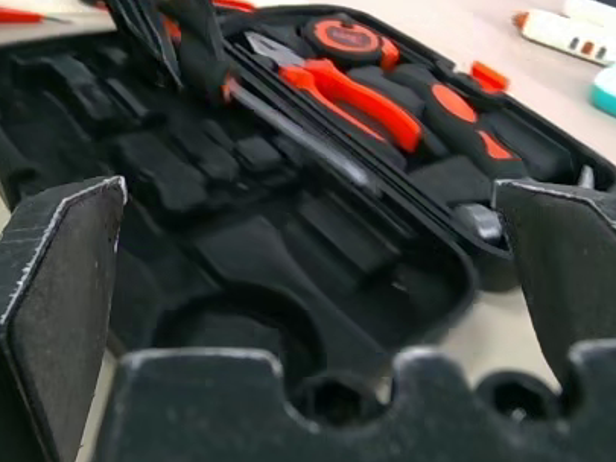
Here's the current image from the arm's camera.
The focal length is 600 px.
- is the camera less than 40cm away from the spot at column 52, row 137
True or false?
- True.
- I'd like the distance from the camera to the spot at column 285, row 146.
- Around 29.5cm.
- Looking at this photo, what's the depth of the spot at column 478, row 131?
- Around 34.2cm.
- Order the spot at column 511, row 245 and the spot at column 327, row 356 by distance to the camera: which is closest?
- The spot at column 511, row 245.
- Kindly provide the distance between the spot at column 511, row 245 and the spot at column 425, row 134.
- Around 24.7cm.
- the spot at column 292, row 240 further from lens than the spot at column 425, row 134
True or false?
- False.
- What's the length of the vector from the spot at column 292, row 240 to the spot at column 285, row 146?
- Around 6.2cm.
